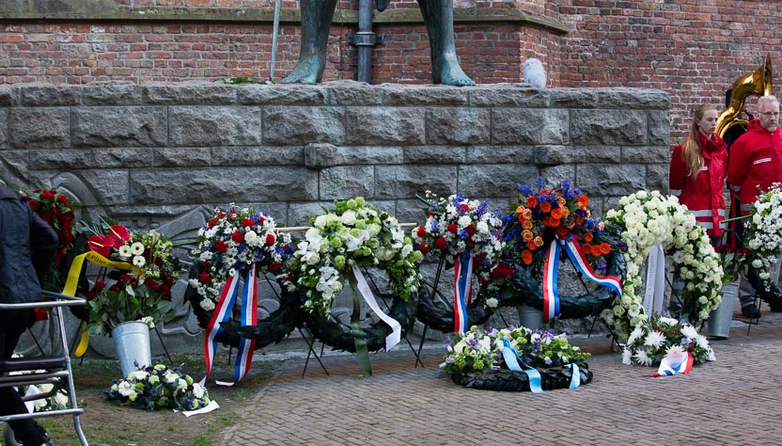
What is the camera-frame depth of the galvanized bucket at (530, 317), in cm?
801.6
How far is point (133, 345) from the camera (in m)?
6.96
